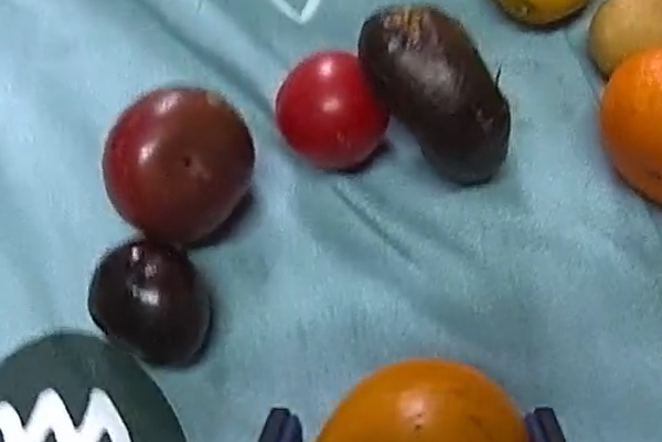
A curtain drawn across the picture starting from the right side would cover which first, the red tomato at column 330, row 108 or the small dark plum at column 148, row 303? The red tomato
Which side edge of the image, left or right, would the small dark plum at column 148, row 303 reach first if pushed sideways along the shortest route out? Left
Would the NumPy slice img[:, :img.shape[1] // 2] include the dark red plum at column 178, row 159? Yes
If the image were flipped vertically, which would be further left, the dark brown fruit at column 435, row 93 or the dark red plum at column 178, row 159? The dark red plum
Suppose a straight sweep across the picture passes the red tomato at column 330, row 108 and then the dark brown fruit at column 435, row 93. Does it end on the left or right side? Right
